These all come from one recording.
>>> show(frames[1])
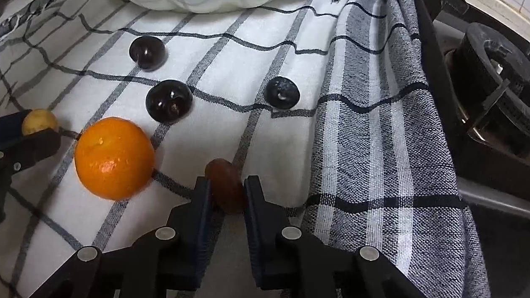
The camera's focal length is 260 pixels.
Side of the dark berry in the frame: left.
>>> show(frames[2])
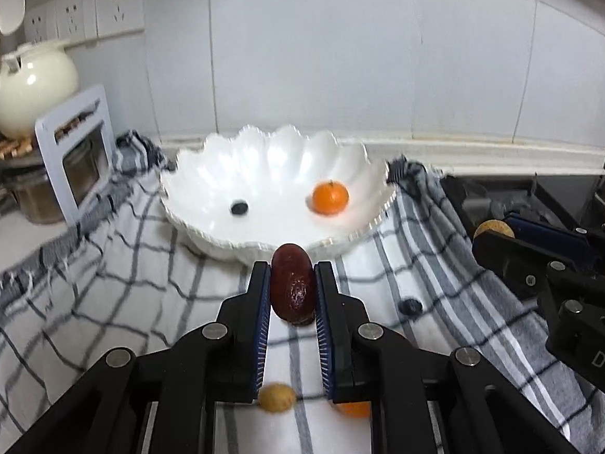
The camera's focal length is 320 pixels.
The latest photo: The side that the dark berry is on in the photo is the right.
